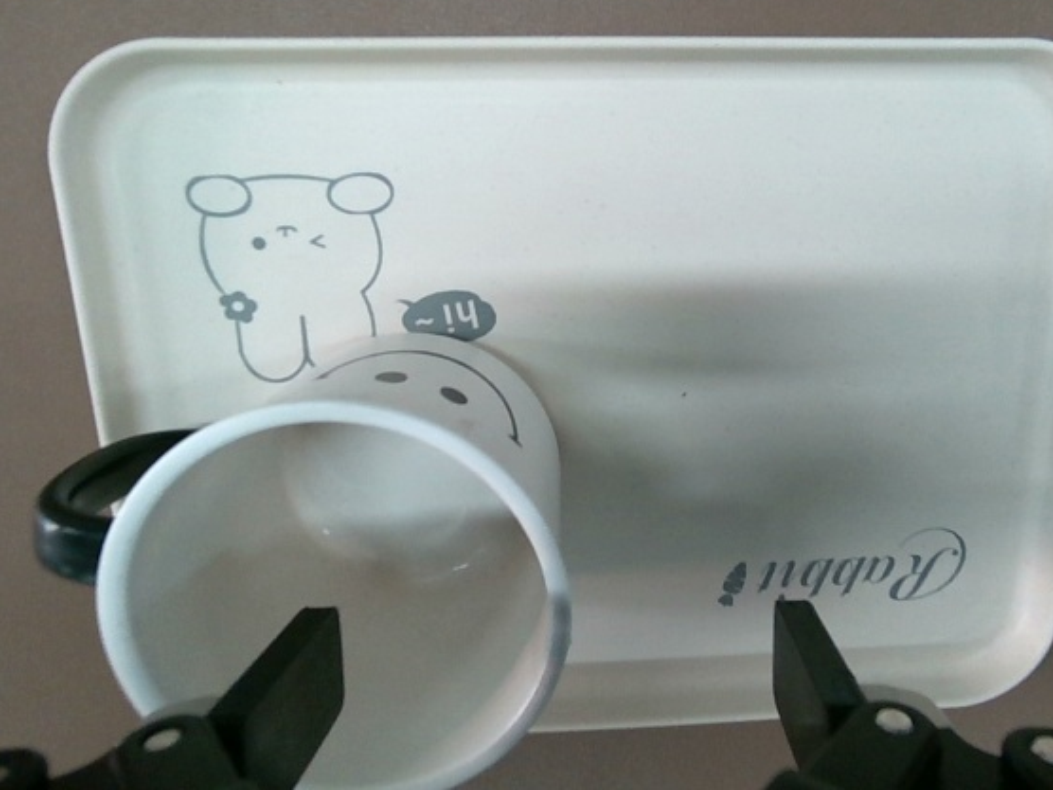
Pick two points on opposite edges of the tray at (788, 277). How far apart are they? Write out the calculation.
True size ~ 22.2 cm
Opposite edges: (587, 40), (587, 726)
Size in the image = 726 - 40 = 686 px
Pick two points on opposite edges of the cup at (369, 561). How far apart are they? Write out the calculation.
True size ~ 9.4 cm
Opposite edges: (99, 561), (561, 561)
Size in the image = 561 - 99 = 462 px
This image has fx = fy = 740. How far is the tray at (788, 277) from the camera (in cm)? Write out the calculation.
Distance = focal length * true size / size in the image = 740 * 22.2 / 686 = 23.9 cm
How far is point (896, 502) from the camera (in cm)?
24.9
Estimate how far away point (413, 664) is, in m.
0.194
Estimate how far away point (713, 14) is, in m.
0.213
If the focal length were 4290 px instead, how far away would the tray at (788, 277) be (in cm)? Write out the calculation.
Distance = focal length * true size / size in the image = 4290 * 22.2 / 686 = 138.8 cm
